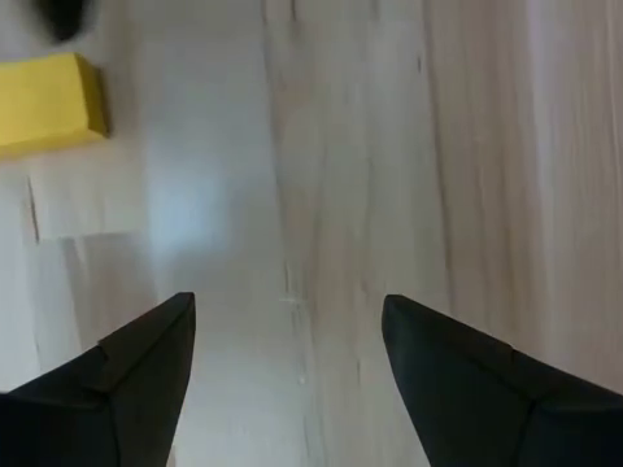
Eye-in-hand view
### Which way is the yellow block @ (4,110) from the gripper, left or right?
Left, as far as I can tell.

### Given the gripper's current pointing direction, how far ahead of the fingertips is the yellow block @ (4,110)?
Around 3.5 cm to go.

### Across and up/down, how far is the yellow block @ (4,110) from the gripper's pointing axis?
It's 8.5 cm left and 4.8 cm up in the gripper's frame.

